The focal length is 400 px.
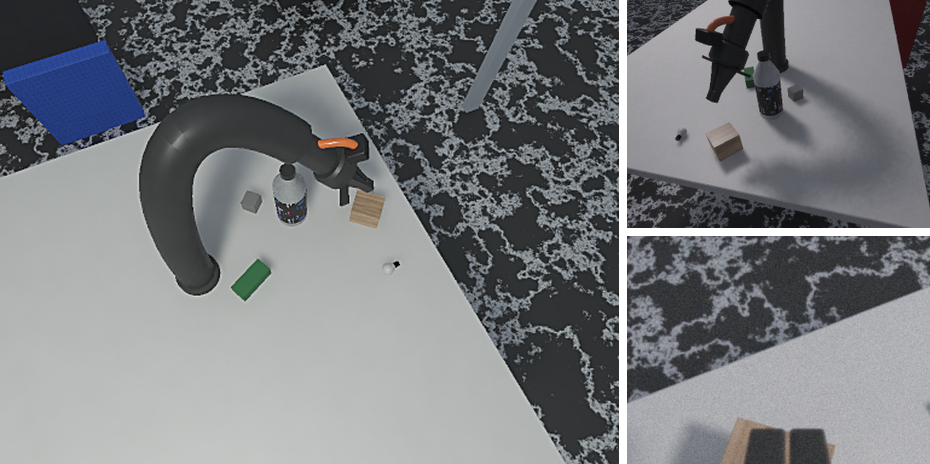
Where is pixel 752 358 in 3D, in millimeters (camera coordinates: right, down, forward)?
(-19, 6, 290)

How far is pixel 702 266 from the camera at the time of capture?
4.843ft

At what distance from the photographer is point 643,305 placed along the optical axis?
1392 millimetres

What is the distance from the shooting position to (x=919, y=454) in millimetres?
253

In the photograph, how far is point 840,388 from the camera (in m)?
0.277

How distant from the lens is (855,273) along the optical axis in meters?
1.450

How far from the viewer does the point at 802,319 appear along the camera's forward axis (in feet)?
4.434

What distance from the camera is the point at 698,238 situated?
154.3 cm

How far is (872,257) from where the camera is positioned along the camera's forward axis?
4.876 ft

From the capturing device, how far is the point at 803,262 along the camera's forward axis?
1.478 meters
